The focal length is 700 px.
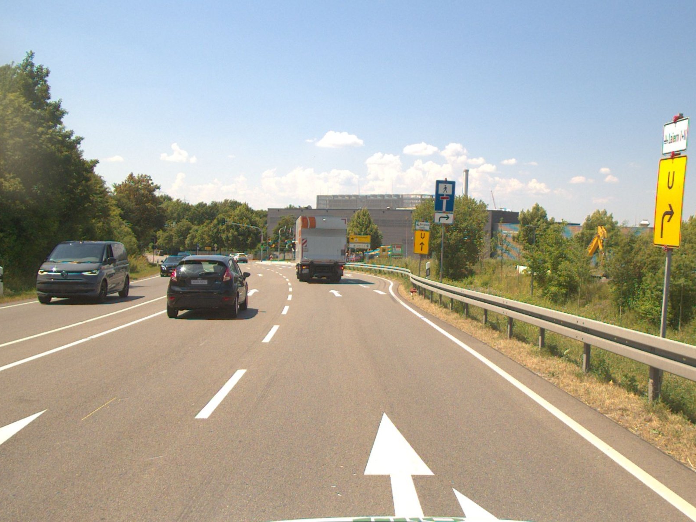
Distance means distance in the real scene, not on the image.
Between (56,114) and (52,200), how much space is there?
4.05 meters

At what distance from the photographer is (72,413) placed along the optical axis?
6.95 m

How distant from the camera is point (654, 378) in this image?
8732 millimetres

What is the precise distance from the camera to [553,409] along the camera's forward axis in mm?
7120

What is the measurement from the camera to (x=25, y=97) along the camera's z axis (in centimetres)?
3330

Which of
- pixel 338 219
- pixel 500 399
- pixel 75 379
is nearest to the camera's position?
pixel 500 399

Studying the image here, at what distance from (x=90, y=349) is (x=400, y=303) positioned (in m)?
12.5

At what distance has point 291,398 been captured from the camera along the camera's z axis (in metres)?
7.69

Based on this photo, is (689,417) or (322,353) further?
(322,353)

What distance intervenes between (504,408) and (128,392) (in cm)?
417

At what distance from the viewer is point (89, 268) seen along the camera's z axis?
22.5 metres

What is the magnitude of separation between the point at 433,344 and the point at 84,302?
1463 cm

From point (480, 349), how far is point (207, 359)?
4410mm

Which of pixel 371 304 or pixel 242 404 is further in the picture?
pixel 371 304

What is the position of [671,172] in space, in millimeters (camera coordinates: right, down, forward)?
(3431, -892, 7327)

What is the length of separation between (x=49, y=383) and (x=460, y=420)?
16.0ft

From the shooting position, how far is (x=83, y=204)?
42.8 m

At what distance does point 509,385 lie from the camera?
27.5 ft

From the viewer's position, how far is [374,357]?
10.5m

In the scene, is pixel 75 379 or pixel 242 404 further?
pixel 75 379

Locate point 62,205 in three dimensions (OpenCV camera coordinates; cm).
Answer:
(-1494, -275, 3728)

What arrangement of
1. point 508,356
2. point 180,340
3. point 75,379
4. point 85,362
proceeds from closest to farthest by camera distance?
point 75,379 < point 85,362 < point 508,356 < point 180,340

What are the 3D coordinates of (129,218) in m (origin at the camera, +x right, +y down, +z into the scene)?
(-24.15, -4.52, 78.71)
